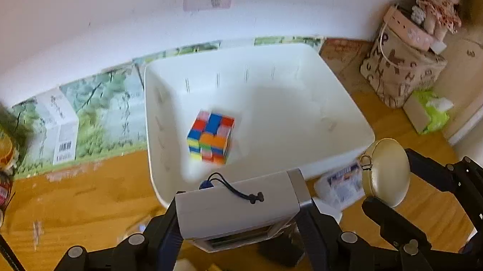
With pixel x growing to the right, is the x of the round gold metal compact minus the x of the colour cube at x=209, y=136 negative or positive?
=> positive
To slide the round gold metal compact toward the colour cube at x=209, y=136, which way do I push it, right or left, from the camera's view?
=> left
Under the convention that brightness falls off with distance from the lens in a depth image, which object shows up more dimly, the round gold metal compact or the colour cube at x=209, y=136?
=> the colour cube
